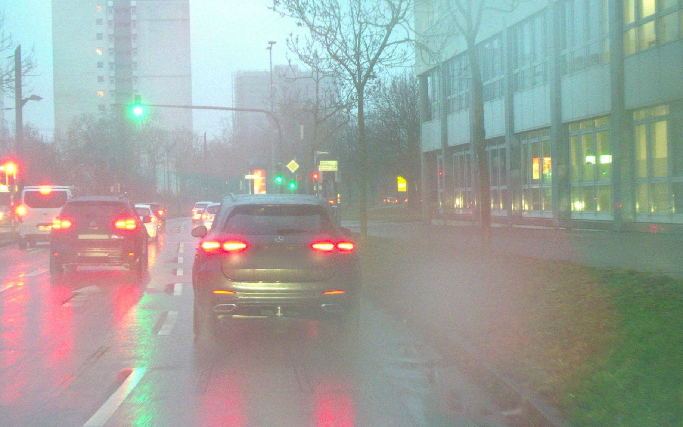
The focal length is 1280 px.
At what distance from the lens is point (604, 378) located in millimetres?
9251

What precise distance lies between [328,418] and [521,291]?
422cm

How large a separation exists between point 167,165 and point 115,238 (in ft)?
40.1

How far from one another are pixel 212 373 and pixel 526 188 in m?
30.3

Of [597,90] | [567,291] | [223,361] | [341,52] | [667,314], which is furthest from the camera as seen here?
[597,90]

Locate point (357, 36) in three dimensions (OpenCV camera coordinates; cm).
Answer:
(39, -432, 3139)

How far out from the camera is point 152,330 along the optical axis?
1312 cm

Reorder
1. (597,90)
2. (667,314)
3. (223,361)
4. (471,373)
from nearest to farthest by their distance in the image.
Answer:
(471,373) → (667,314) → (223,361) → (597,90)

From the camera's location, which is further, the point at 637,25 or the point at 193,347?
the point at 637,25

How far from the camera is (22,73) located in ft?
140

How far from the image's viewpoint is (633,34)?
3150 cm

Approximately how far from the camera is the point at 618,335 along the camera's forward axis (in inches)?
443

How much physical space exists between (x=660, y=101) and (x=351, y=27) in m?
7.57

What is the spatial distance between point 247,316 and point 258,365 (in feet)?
1.72

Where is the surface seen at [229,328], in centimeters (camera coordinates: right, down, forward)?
(-116, 119, 1325)

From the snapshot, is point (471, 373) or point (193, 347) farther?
point (193, 347)

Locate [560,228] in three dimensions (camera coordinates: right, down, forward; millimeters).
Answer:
(6474, 443, 37798)

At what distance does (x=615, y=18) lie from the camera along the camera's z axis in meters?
33.1

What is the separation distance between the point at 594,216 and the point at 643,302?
22.7 metres

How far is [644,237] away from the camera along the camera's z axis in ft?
92.3

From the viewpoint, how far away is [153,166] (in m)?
13.2

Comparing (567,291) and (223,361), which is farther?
(567,291)

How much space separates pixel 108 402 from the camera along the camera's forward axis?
9601 millimetres
